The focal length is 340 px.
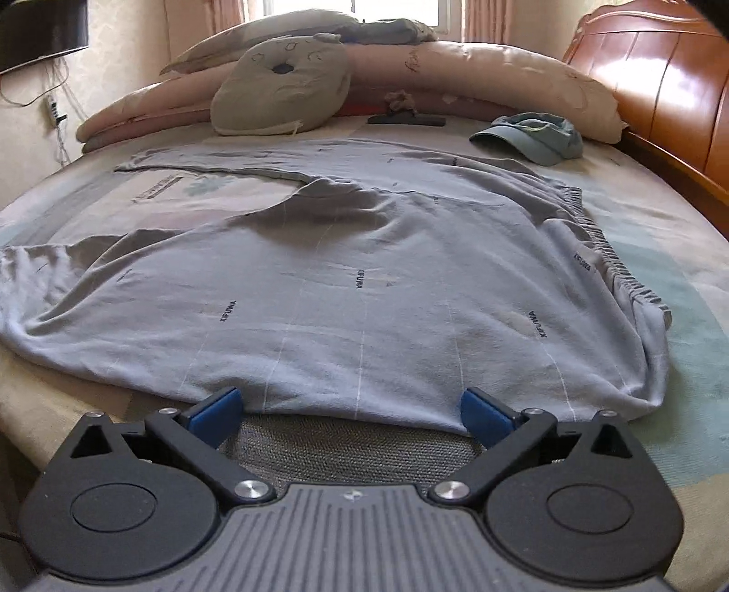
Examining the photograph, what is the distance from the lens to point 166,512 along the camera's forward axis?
0.044m

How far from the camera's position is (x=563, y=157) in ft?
1.530

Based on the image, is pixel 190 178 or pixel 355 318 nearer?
pixel 355 318

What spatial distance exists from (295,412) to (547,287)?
176 millimetres

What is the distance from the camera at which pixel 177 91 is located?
30.72 inches

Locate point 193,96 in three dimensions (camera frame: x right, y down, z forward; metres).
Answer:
(-0.487, -0.656, 0.786)

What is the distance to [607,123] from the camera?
575 mm

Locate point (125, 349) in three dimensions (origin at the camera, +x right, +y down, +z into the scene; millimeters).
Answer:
(-139, 22, 171)

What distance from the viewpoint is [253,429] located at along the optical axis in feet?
0.458

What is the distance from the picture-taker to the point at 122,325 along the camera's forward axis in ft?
0.612

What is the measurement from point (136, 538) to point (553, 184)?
0.445m

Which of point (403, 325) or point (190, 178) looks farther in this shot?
point (190, 178)

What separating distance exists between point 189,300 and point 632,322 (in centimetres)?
28.5

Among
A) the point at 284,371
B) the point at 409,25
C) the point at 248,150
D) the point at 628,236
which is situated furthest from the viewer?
the point at 409,25

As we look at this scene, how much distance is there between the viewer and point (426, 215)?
26.7 cm

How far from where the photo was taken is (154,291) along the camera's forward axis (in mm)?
211

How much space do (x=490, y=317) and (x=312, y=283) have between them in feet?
0.359

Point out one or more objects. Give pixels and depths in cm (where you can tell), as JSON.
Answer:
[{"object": "cap", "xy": [533, 136], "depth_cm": 45.4}, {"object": "bed", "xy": [684, 254]}, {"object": "grey trousers", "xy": [364, 283], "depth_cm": 21.0}]
